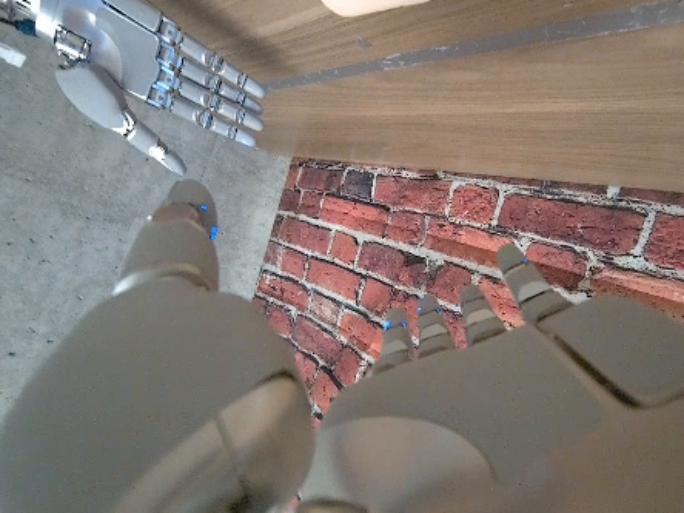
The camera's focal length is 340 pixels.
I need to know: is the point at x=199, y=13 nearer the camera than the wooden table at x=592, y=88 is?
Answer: No
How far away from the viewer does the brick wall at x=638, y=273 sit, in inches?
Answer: 15 in
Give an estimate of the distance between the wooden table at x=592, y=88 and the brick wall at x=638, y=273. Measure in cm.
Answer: 23 cm
